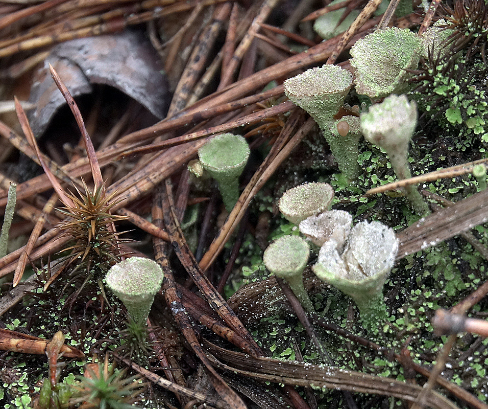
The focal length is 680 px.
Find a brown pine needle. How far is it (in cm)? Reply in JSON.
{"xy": [81, 129], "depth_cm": 9.3}
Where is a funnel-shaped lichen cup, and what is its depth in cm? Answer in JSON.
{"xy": [395, 137], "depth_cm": 7.2}
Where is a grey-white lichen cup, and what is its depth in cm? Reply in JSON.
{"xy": [136, 285], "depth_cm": 7.6}
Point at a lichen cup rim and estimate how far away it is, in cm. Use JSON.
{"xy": [319, 82], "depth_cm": 8.4}
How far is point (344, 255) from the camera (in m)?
0.076
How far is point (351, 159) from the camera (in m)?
0.088
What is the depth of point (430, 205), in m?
0.081
